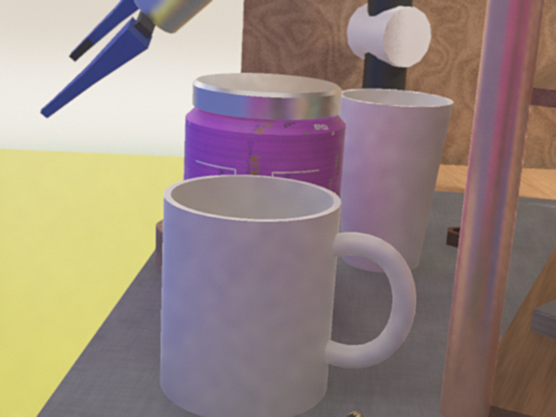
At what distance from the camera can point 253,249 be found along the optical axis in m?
0.344

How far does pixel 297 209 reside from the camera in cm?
41.0

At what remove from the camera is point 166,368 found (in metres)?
0.381

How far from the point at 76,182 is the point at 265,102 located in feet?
12.950

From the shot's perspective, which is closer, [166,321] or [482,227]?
[482,227]

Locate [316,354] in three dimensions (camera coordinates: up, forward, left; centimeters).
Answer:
(-6.3, 37.4, -1.7)

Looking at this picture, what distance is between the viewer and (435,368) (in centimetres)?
42.5

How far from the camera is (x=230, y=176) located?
41.1 cm

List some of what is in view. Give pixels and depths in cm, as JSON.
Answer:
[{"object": "cup", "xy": [391, 167], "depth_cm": 53.1}]

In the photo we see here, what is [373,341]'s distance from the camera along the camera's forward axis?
37.7 centimetres

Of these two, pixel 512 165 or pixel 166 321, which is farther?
pixel 166 321

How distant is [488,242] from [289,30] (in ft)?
1.803

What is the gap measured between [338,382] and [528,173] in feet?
1.740

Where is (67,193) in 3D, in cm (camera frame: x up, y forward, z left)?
(7.2, 404.7, 99.1)

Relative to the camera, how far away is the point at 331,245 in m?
0.366

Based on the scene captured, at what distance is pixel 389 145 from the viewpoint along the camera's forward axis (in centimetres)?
52.6

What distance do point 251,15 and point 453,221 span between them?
313 millimetres

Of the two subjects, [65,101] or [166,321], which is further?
[65,101]
